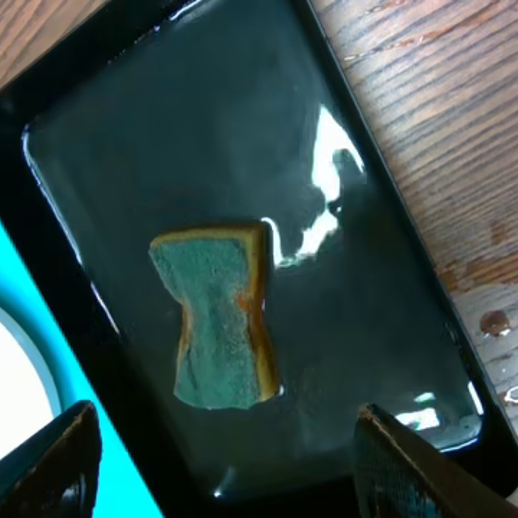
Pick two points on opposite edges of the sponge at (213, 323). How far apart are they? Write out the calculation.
True size ~ 9.5 cm
Edges: (206, 228), (220, 408)
Apparent size = sqrt((220 - 206)**2 + (408 - 228)**2) = 181 px
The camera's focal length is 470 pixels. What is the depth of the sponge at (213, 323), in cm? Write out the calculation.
Depth = focal length * true size / apparent size = 470 * 9.5 / 181 = 24.7 cm
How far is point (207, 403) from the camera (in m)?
0.246
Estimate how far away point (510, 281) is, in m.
0.214
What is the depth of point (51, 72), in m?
0.232
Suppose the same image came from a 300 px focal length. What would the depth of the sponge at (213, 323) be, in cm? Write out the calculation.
Depth = focal length * true size / apparent size = 300 * 9.5 / 181 = 15.7 cm
